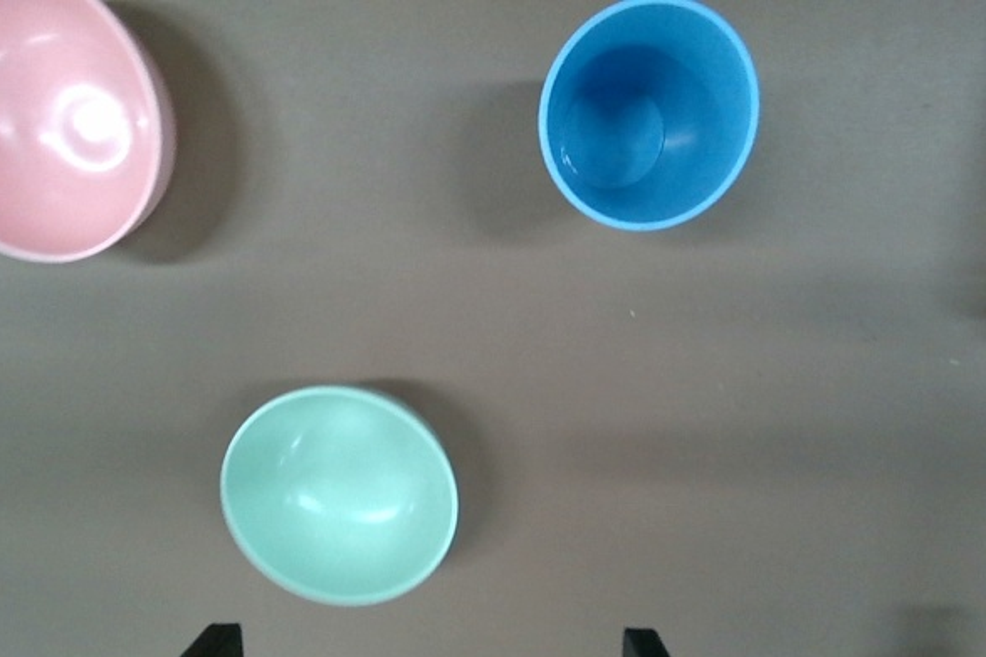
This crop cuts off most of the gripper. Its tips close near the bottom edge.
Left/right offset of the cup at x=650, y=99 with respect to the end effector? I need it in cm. 9.8 centimeters to the right
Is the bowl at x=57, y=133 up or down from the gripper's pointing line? up
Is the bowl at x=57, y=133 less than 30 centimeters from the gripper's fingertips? no
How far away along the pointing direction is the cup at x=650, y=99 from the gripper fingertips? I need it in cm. about 18.6 centimeters
